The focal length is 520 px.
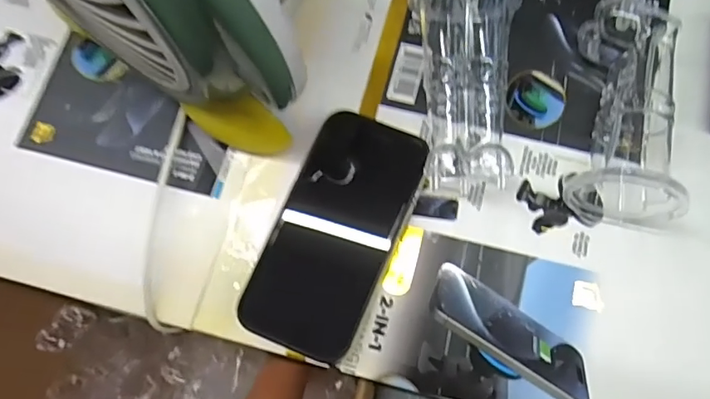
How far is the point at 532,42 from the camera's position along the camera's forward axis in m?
0.352

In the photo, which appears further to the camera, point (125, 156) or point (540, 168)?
point (125, 156)

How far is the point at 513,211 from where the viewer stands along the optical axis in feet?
1.074

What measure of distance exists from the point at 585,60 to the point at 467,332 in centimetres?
20.5

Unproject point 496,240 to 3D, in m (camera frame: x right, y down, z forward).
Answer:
(0.092, 0.027, 0.323)

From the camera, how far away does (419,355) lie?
31.8 centimetres

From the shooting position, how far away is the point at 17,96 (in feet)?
1.290

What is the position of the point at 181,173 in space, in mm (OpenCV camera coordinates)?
(-113, -18, 365)

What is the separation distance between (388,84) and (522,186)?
11.7cm

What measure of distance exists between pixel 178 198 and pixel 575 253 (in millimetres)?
258

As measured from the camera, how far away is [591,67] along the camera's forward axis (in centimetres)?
34.0

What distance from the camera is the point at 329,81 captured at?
0.360 metres

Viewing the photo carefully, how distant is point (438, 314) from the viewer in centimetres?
32.1

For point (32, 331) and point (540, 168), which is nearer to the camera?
point (540, 168)

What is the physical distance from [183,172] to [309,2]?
14.7 centimetres

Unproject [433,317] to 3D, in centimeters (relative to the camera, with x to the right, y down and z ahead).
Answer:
(5.0, 7.4, 32.1)

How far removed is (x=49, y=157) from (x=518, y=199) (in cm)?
32.1

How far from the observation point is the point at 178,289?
34.6cm

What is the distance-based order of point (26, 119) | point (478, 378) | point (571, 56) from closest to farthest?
point (478, 378) < point (571, 56) < point (26, 119)

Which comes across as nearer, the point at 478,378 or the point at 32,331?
the point at 478,378

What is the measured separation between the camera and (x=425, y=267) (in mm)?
329

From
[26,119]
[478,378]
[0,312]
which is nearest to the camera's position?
[478,378]

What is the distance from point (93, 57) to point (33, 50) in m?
0.044
